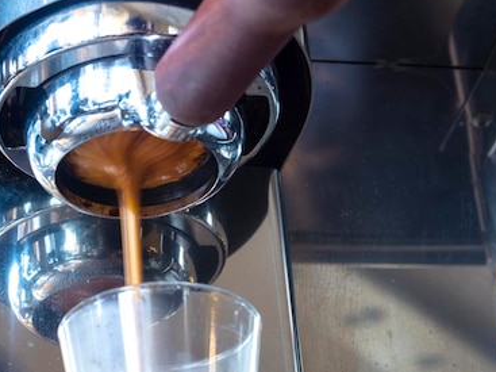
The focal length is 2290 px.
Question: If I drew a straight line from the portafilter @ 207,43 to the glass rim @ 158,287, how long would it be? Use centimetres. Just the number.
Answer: 11

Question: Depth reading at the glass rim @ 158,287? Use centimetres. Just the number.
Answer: 70

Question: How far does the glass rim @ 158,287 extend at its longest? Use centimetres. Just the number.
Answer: 6

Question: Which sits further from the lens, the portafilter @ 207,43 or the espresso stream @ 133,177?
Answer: espresso stream

